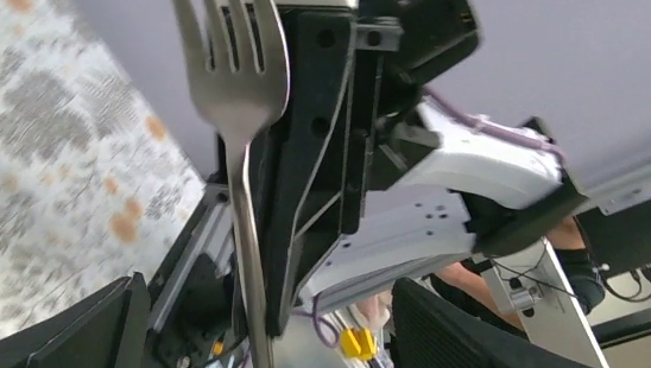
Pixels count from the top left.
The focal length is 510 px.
Q1. Is point (356, 35) less than 400mm out from the lens? Write 1 for yes and 0 for no.
A1. 1

Q2. Camera-to-point (499, 281) range, in millimeters? Number only.
A2. 1020

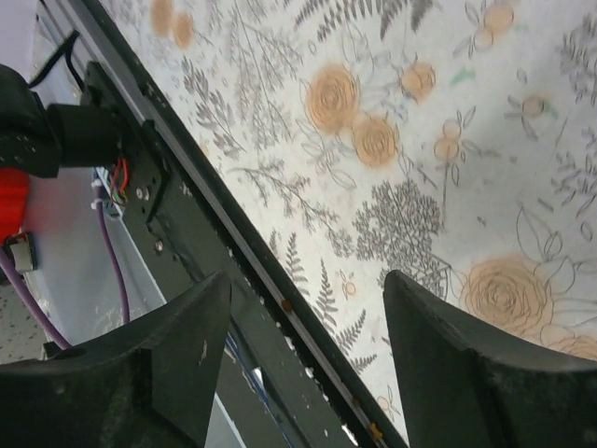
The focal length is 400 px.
Q3. Is point (167, 72) less than 200mm out from the lens? Write 1 for yes and 0 for no.
A3. 0

Q4. Camera-to-point (204, 179) range, in millimeters? Number only.
A4. 361

